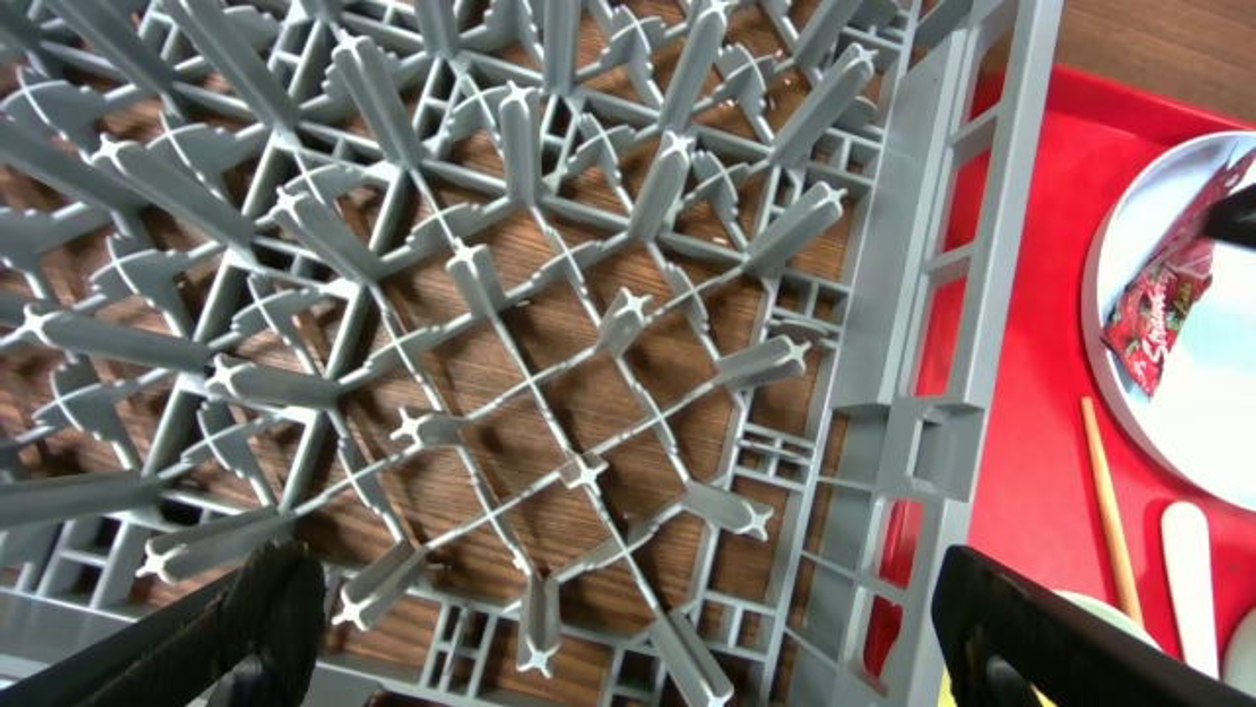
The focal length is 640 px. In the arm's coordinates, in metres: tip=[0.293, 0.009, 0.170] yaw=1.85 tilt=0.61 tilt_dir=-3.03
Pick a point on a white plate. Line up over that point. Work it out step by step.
White plate: at (1192, 425)
Where the gripper would land: (579, 495)
Offset right in the picture ≈ 0.296 m
Offset up in the picture ≈ 0.033 m
Picture right, in the arm's axes = (cos(yaw), sin(yaw)) = (cos(1.85), sin(1.85)) = (-0.276, 0.961)
Picture up, in the arm's axes = (-sin(yaw), cos(yaw)) = (-0.961, -0.276)
Move = offset right * picture right + offset up * picture up = 0.296 * (-0.276, 0.961) + 0.033 * (-0.961, -0.276) = (-0.113, 0.275) m
Goal = tip + move = (0.293, 0.009) + (-0.113, 0.275) = (0.180, 0.284) m
Length of the move = sqrt((-0.113)^2 + 0.275^2) = 0.297 m
Already lined up (within 0.02 m)? 0.297 >= 0.02, so no
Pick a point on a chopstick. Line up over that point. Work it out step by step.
Chopstick: at (1109, 511)
Where the gripper would land: (579, 495)
Offset right in the picture ≈ 0.248 m
Offset up in the picture ≈ -0.009 m
Picture right, in the arm's axes = (cos(yaw), sin(yaw)) = (cos(1.85), sin(1.85)) = (-0.276, 0.961)
Picture up, in the arm's axes = (-sin(yaw), cos(yaw)) = (-0.961, -0.276)
Move = offset right * picture right + offset up * picture up = 0.248 * (-0.276, 0.961) + (-0.009) * (-0.961, -0.276) = (-0.060, 0.241) m
Goal = tip + move = (0.293, 0.009) + (-0.060, 0.241) = (0.233, 0.250) m
Length of the move = sqrt((-0.060)^2 + 0.241^2) = 0.248 m
Already lined up (within 0.02 m)? 0.248 >= 0.02, so no
